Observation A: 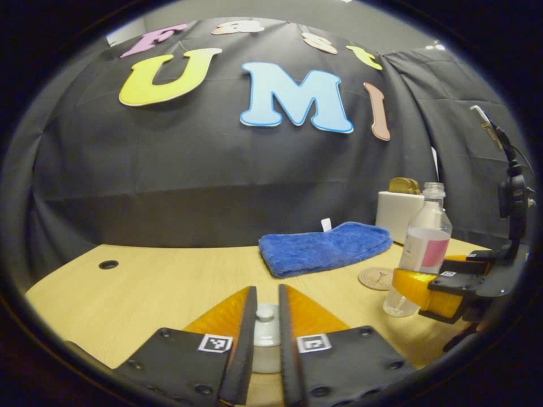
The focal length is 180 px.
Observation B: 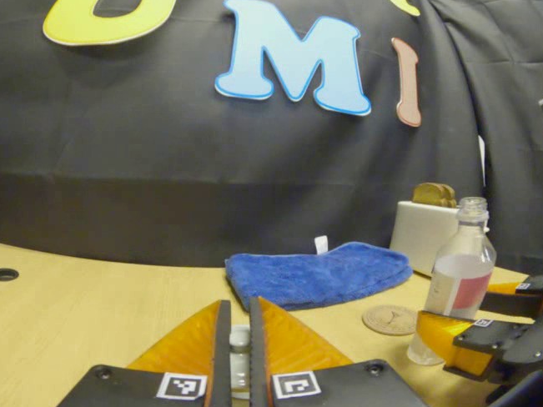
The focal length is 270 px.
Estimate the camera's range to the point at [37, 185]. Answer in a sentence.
The camera is separated from the point at [37, 185] by 36.7 centimetres.
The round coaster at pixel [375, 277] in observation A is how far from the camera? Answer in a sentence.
Along the camera's viewing axis, the round coaster at pixel [375, 277] in observation A is 28.2 centimetres out.
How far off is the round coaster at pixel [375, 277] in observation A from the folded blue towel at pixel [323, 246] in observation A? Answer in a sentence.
Going straight from the folded blue towel at pixel [323, 246] in observation A to the round coaster at pixel [375, 277] in observation A covers 16.2 centimetres.
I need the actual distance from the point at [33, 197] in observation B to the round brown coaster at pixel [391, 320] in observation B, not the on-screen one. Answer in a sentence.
The direct distance between the point at [33, 197] in observation B and the round brown coaster at pixel [391, 320] in observation B works out to 67.6 centimetres.
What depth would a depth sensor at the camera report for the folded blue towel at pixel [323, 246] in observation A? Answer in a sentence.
Judging by eye, the folded blue towel at pixel [323, 246] in observation A is 41.8 centimetres from the camera.
